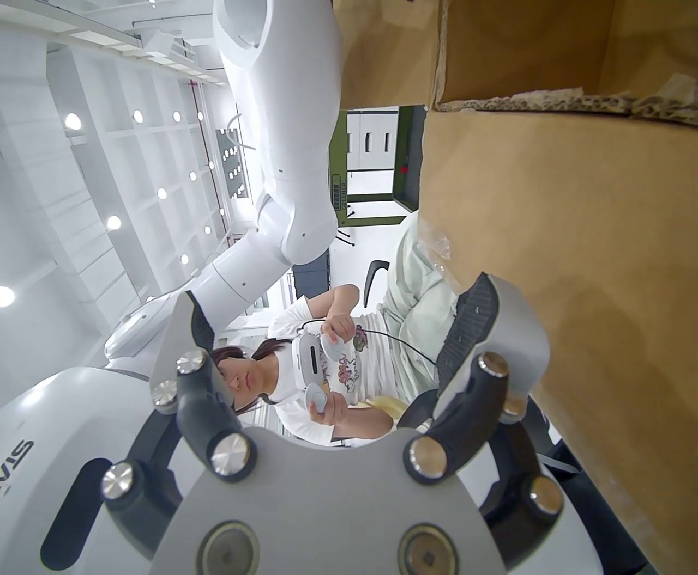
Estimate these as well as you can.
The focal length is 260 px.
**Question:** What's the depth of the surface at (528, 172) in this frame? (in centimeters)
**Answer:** 10.9

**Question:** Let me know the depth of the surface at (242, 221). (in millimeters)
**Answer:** 7120

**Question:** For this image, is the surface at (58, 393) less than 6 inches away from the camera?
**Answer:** no

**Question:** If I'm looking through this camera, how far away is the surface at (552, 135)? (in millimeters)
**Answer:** 95

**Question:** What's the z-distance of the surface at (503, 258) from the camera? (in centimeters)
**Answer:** 13.2

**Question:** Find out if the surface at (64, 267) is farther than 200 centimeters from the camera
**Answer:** yes

